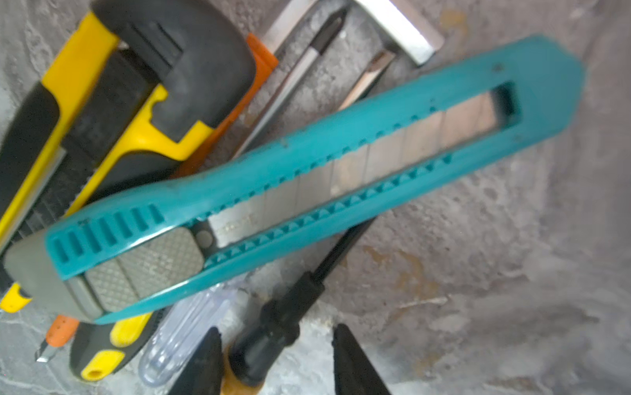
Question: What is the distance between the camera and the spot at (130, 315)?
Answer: About 70 millimeters.

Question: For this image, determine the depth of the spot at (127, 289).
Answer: About 66 millimeters.

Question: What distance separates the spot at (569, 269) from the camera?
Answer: About 91 millimeters.

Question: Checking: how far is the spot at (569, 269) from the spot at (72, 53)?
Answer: About 148 millimeters.

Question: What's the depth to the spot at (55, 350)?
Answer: About 114 millimeters.

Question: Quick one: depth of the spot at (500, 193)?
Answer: About 87 millimeters.

